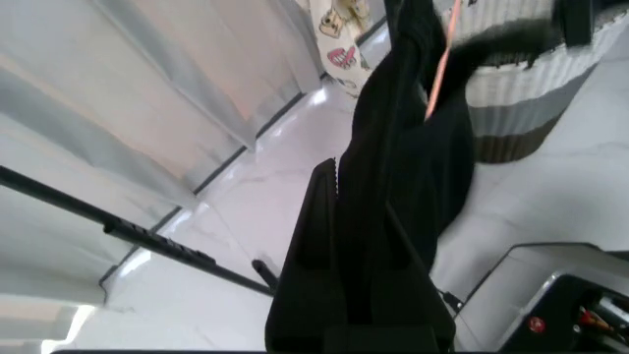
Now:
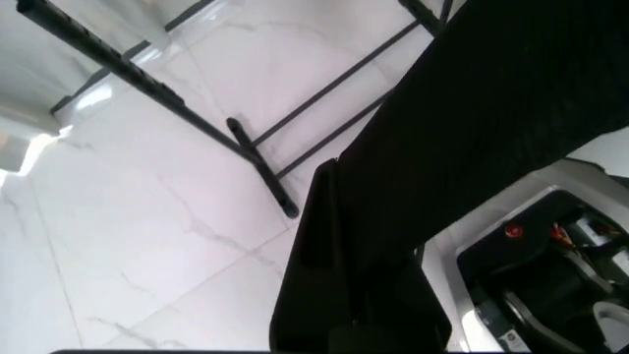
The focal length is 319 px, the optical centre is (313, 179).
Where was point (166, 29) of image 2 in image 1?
[194, 193]
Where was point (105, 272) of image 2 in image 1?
out of view
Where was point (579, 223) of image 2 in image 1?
[603, 304]
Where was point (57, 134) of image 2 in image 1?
[103, 302]
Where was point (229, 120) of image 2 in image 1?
[254, 262]
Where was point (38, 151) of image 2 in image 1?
[83, 320]
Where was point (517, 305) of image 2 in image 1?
out of view
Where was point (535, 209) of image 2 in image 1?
[548, 299]
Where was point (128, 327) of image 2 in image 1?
out of view
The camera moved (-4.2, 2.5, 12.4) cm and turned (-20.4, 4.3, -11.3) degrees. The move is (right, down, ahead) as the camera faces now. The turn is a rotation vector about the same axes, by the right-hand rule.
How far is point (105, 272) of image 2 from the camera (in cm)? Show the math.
In image 1: out of view, so can't triangulate
Depth ≈ 109.3 cm
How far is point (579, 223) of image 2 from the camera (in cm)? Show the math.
In image 1: (603, 304)
Lens distortion: small
With the camera's turn undone = (603, 304) rotated by (20.4, -4.3, 11.3) degrees = (524, 225)
Parallax in x = 524 - 579 = -55 px
Pixels from centre = 524 - 313 = 211 px
Depth = (focal length × move right - pixels from centre × move ahead) / parallax = (319 × (-4.2) - 211 × 12.4) / (-55) = (-1339.8 - 2616.4) / (-55) = -3956.2 / (-55) = 71.9 cm
